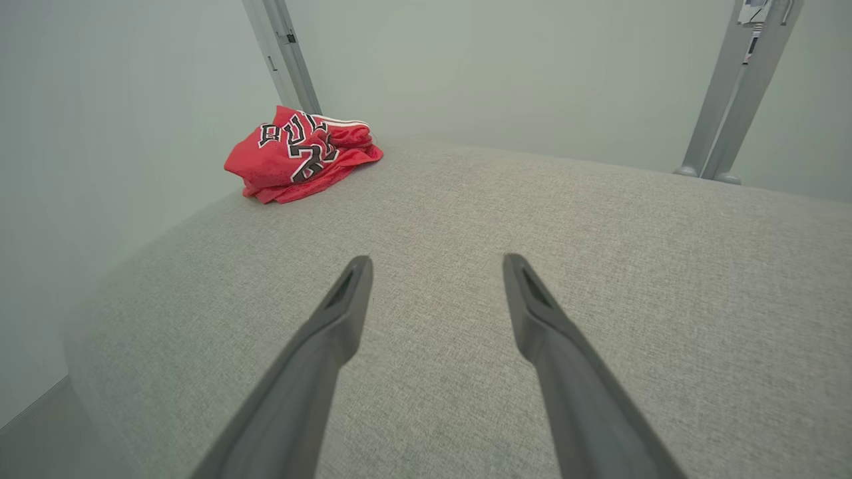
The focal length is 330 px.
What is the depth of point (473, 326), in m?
0.230
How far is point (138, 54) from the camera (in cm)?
60.6
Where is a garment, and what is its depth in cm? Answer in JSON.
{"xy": [301, 154], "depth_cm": 40.2}
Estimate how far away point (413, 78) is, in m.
0.800
